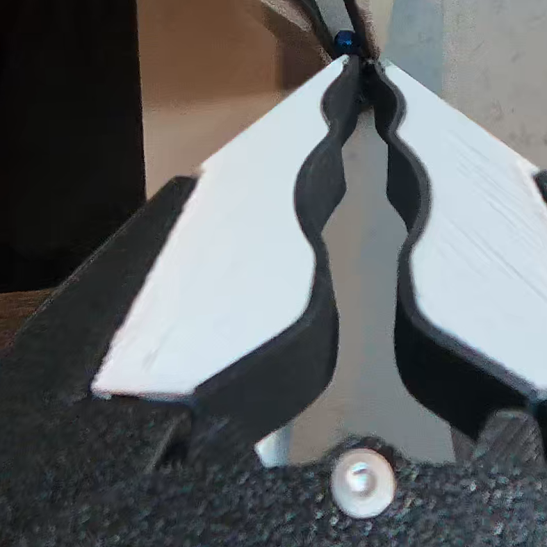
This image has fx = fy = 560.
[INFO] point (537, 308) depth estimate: 7 cm
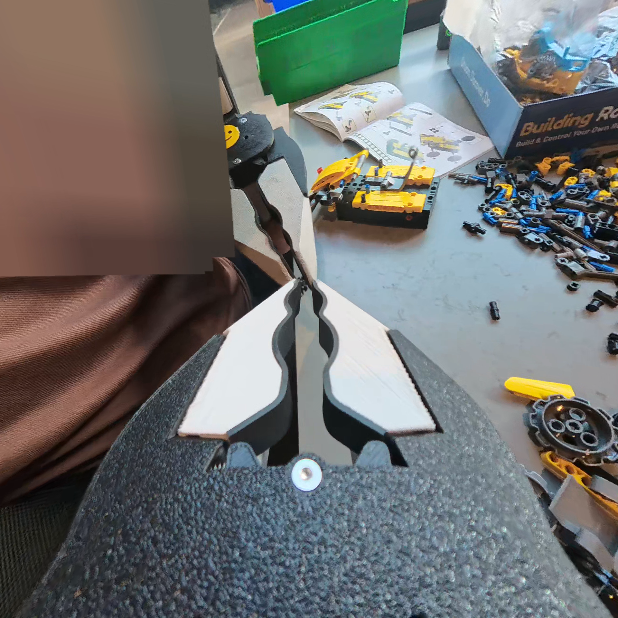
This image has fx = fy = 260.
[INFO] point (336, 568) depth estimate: 4 cm
